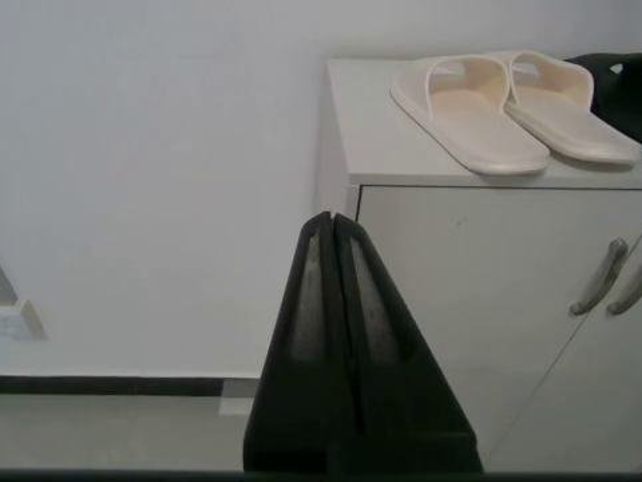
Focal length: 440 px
* **larger camera distance the surface at column 558, row 27 or the surface at column 629, row 126:** The surface at column 558, row 27.
* **direct distance the surface at column 273, row 102–the surface at column 468, row 178:** 34.9 cm.
* **the surface at column 162, row 59 depth from viewpoint:** 56.2 cm.
* **the surface at column 273, row 102 distance to camera:** 60.9 cm.
* **farther from lens, the surface at column 468, row 178 or the surface at column 316, row 103:** The surface at column 316, row 103.
* **the surface at column 347, row 123 depth (from camera):** 40.8 cm.
